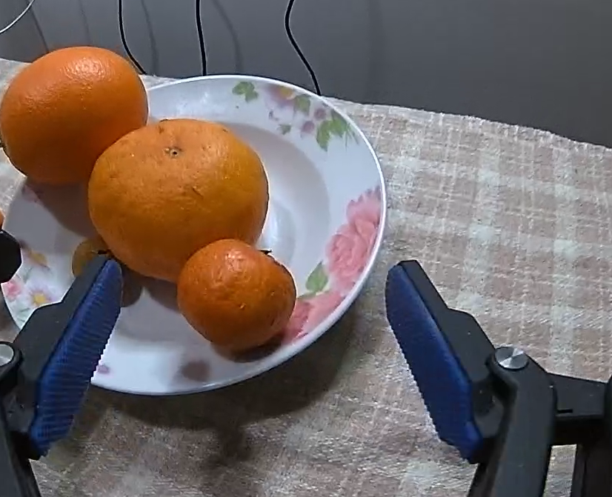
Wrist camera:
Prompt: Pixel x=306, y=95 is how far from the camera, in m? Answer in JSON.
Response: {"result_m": 0.227}

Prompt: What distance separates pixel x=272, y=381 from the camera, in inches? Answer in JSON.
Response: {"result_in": 7.0}

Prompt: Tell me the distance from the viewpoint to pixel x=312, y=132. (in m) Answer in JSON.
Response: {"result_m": 0.222}

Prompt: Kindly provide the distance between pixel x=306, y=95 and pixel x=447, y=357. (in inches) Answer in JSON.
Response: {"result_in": 6.9}

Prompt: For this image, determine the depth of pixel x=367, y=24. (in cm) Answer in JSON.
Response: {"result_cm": 40.8}

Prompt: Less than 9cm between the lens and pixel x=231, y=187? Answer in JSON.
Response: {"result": false}

